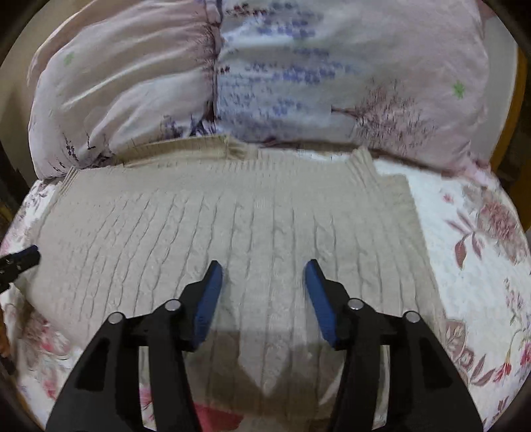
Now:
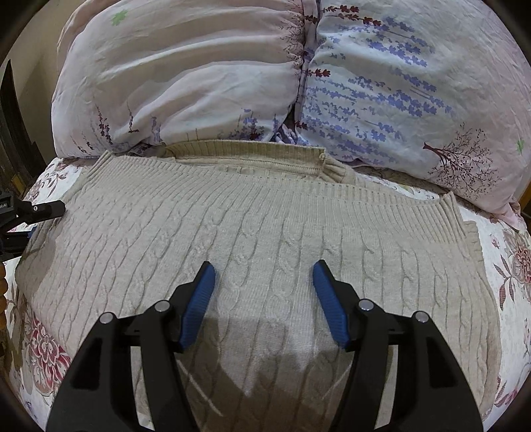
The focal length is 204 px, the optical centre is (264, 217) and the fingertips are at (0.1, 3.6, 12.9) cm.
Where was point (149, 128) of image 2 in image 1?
[101, 143]
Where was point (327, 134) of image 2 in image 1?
[235, 121]
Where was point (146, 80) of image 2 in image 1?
[94, 106]
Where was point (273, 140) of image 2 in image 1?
[193, 135]
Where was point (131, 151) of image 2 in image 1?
[94, 164]
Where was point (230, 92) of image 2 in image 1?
[152, 104]
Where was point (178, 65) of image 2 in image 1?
[114, 90]
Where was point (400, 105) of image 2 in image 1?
[295, 78]
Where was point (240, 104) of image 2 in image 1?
[160, 112]
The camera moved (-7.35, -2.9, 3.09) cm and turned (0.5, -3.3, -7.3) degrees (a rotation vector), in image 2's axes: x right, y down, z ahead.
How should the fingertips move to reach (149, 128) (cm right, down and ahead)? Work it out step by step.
Same point in image 1: (101, 143)
Lens distortion: too large to triangulate
Estimated depth ≈ 19.4 cm
Right of the camera ≈ -13.5 cm
Down from the camera ≈ -10.3 cm
From the fingertips = (right, down, depth) - fingertips = (-13.5, -10.3, 19.4) - (0.1, 3.6, 12.9) = (-13.6, -13.9, 6.5) cm
Between the fingers? no
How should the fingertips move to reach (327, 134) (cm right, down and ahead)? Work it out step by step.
Same point in image 1: (235, 121)
Lens distortion: too large to triangulate
Estimated depth ≈ 19.9 cm
Right of the camera ≈ 6.7 cm
Down from the camera ≈ -8.9 cm
From the fingertips = (right, down, depth) - fingertips = (6.7, -8.9, 19.9) - (0.1, 3.6, 12.9) = (6.6, -12.5, 7.0) cm
Between the fingers? no
